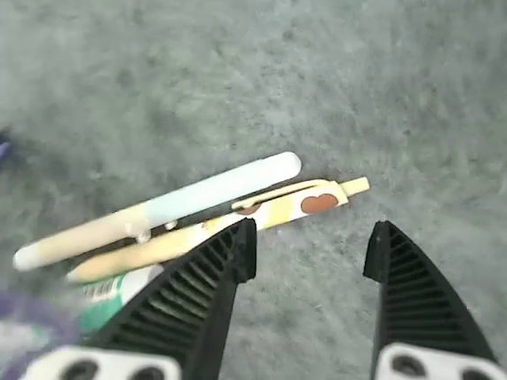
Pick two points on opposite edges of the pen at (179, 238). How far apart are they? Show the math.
Actual size: about 13.9 cm
Opposite edges: (70, 273), (366, 179)
Size in pixels = sqrt((366 - 70)^2 + (273 - 179)^2) = 311 px
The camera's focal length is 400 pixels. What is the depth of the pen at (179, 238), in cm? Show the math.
Depth = focal length * actual size / size in pixels = 400 * 13.9 / 311 = 17.9 cm
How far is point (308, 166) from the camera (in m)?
0.172
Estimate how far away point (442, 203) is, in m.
0.164
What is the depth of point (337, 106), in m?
0.170
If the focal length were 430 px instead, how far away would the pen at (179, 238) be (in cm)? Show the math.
Depth = focal length * actual size / size in pixels = 430 * 13.9 / 311 = 19.2 cm
